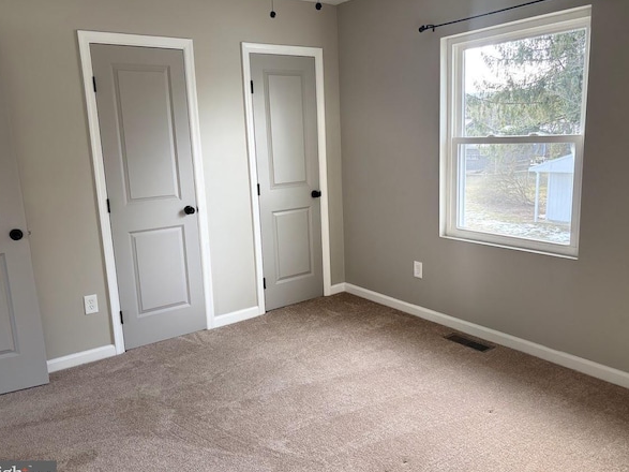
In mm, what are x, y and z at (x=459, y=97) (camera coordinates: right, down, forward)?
(983, -943, 3417)

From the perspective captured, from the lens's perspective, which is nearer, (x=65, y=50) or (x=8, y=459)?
(x=8, y=459)

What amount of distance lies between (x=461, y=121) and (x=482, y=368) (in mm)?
1624

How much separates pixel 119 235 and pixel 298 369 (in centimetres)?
149

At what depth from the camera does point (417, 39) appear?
354 cm

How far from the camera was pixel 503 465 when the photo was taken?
216 centimetres

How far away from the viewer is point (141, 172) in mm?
3425

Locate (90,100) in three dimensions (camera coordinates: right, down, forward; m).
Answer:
(-1.41, -0.85, 3.17)

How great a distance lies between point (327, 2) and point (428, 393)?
3082 millimetres

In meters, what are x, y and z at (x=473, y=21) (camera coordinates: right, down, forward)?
(1.00, -1.35, 3.16)

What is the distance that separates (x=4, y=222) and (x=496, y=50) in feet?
10.2

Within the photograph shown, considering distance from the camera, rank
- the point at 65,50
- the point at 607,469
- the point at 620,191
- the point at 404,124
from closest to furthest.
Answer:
the point at 607,469 < the point at 620,191 < the point at 65,50 < the point at 404,124

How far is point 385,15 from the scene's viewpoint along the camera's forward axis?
3745 millimetres

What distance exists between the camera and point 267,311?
416cm

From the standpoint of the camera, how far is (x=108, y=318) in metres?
3.42

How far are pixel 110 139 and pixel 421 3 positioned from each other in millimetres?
2289

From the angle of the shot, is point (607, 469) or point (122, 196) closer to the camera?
point (607, 469)

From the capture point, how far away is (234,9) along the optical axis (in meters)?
3.65

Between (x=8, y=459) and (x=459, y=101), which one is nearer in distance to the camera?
(x=8, y=459)

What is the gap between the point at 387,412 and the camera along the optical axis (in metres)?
2.61

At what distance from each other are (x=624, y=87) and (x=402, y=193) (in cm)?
166

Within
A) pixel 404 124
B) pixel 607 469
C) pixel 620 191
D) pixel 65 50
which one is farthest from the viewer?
pixel 404 124

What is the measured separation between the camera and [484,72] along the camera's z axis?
10.7ft
